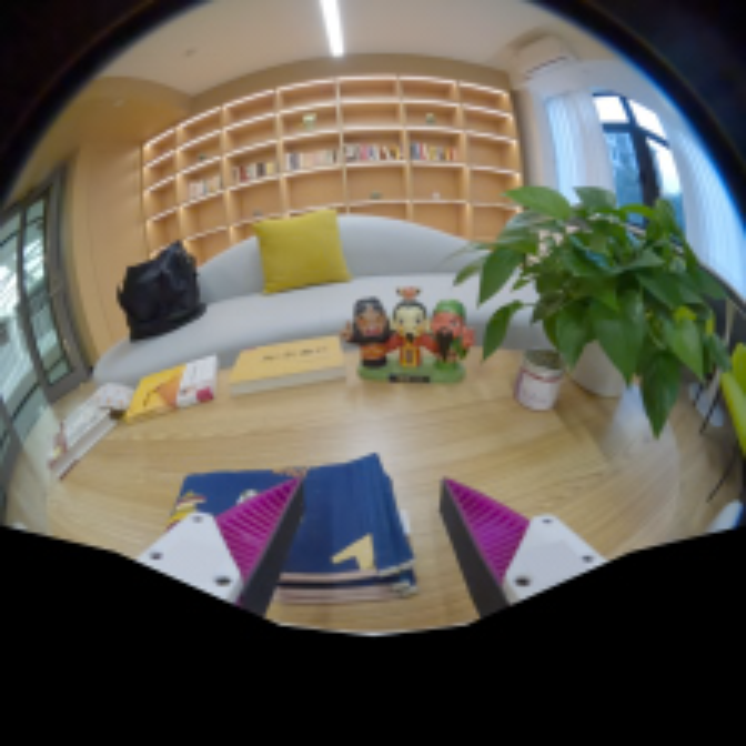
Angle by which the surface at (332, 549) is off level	5 degrees
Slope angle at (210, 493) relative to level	6 degrees
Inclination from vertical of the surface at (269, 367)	88 degrees
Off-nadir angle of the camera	59 degrees
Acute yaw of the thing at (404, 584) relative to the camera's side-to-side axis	7 degrees
